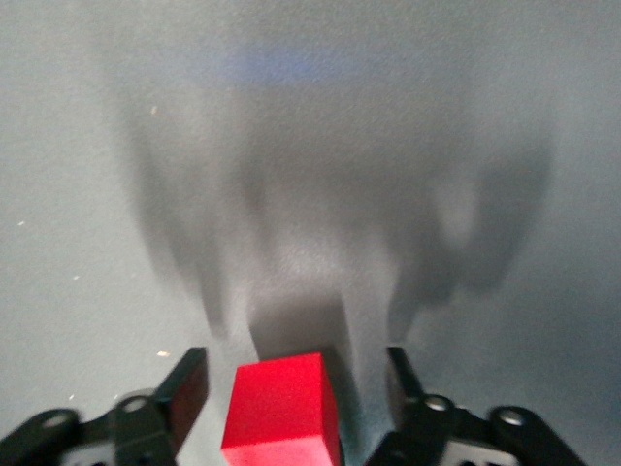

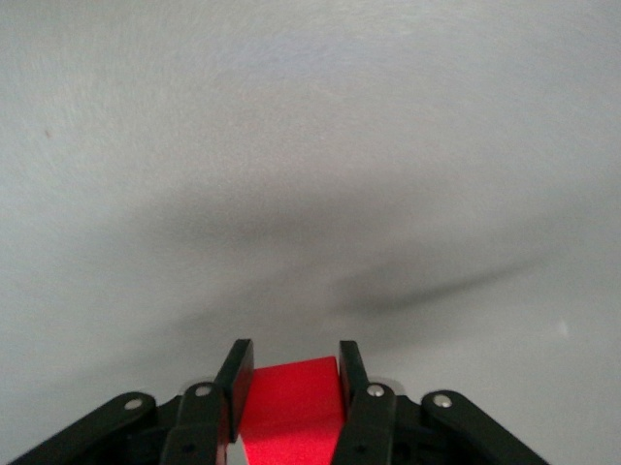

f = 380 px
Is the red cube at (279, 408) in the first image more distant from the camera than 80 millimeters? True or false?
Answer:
True
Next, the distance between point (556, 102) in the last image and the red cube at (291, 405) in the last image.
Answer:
roughly 167 millimeters
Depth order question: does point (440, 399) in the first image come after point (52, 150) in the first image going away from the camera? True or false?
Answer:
False
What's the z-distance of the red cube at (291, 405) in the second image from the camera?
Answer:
Maybe 132 millimeters.
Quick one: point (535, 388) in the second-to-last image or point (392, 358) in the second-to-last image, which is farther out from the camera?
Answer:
Point (535, 388) in the second-to-last image is further.
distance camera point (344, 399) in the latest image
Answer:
About 136 millimeters from the camera.
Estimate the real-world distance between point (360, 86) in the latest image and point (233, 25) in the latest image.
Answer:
Around 60 millimeters.
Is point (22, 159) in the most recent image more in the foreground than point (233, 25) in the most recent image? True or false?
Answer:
False
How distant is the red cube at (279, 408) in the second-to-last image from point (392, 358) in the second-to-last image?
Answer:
That's roughly 45 millimeters.
